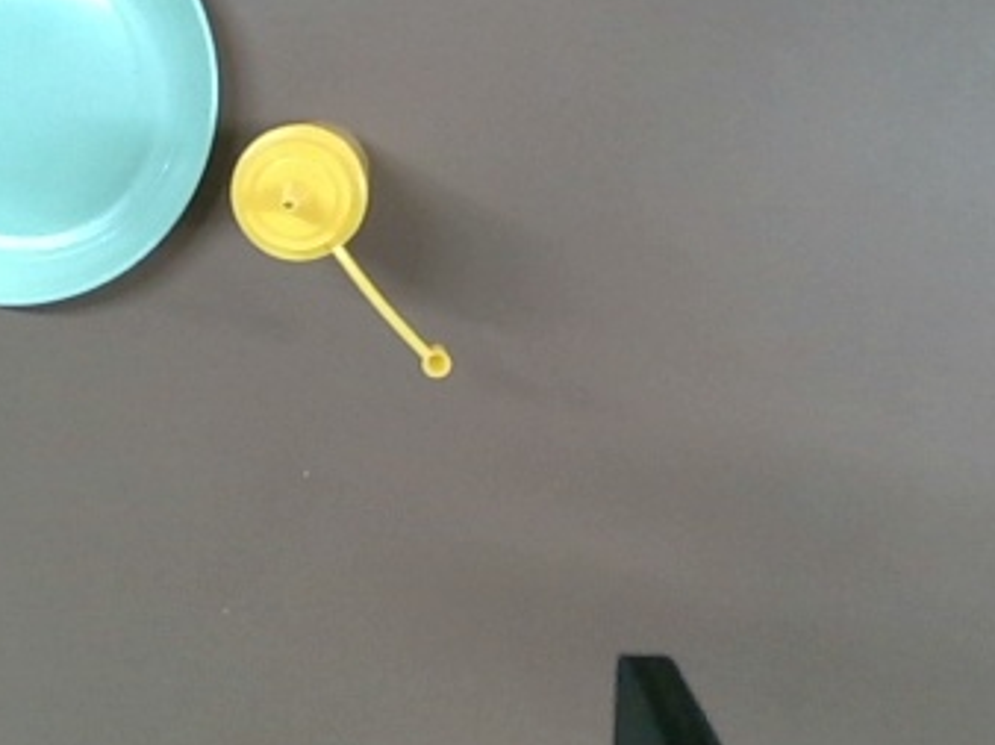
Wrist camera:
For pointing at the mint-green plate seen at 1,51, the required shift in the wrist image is up.
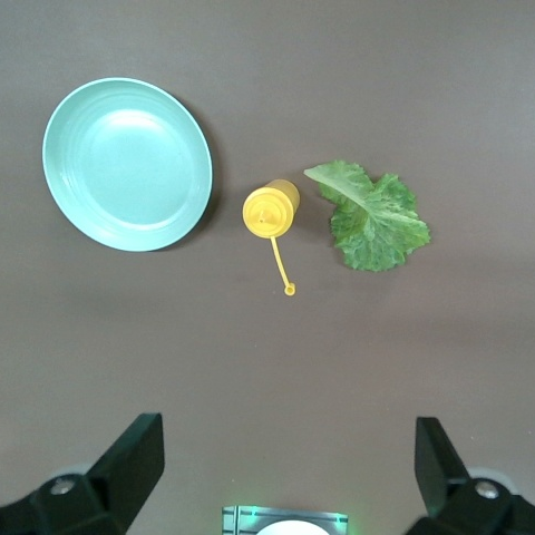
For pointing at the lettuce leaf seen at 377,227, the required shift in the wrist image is up.
